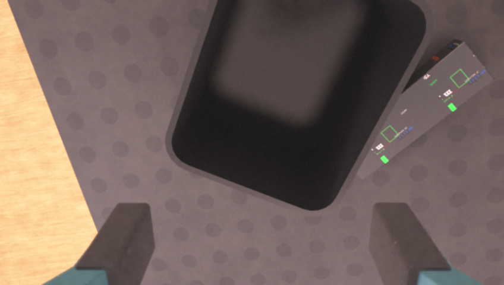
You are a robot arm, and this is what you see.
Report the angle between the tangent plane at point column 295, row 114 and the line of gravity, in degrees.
90

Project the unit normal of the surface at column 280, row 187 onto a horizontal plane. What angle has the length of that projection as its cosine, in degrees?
0

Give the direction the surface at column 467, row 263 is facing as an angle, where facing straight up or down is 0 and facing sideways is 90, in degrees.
0

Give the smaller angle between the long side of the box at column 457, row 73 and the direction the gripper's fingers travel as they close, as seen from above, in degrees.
44

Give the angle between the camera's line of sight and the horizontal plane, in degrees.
68

